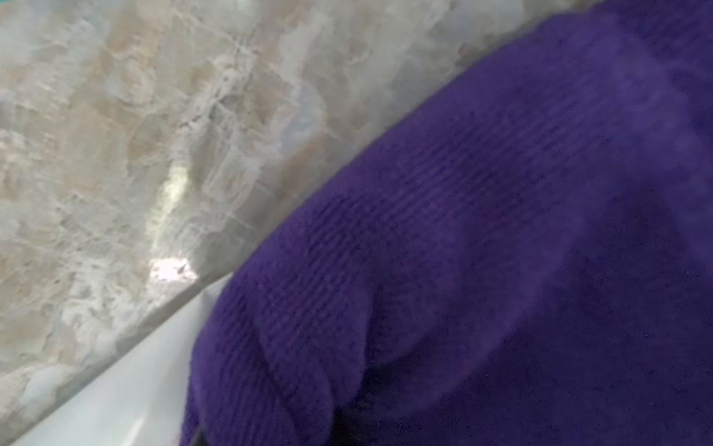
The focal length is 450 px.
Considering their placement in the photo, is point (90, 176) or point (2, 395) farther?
point (2, 395)

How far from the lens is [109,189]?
0.289ft

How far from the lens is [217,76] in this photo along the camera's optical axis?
81mm

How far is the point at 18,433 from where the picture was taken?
11.3 centimetres

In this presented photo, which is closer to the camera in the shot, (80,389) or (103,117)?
(103,117)

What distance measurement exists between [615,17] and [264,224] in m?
0.07

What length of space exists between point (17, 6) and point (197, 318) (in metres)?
0.07

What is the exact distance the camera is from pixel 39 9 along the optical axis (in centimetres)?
7.2

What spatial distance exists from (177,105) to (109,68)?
0.01m

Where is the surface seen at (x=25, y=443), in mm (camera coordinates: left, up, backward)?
(87, -54, -113)

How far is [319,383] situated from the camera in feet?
0.27

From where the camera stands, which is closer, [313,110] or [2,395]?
[313,110]

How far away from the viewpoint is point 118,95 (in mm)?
80

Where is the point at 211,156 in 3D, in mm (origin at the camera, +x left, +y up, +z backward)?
(30, 13, -87)

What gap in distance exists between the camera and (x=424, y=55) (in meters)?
0.08

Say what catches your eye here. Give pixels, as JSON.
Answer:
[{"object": "bunched purple cloth", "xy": [638, 244]}]

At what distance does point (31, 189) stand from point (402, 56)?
0.08 metres

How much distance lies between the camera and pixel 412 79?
0.278 feet
